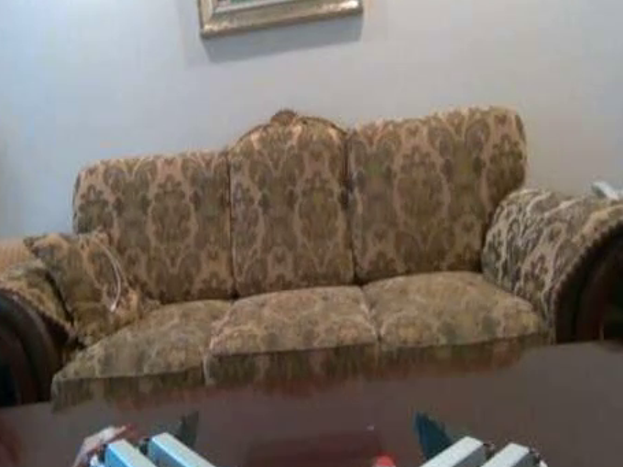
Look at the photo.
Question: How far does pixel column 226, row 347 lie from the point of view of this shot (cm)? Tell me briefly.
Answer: 138 cm or so.

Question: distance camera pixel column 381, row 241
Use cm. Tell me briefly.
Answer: 191 cm, roughly.

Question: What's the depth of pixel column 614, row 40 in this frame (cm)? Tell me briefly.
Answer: 219 cm.

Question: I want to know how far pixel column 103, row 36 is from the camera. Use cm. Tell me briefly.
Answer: About 219 cm from the camera.

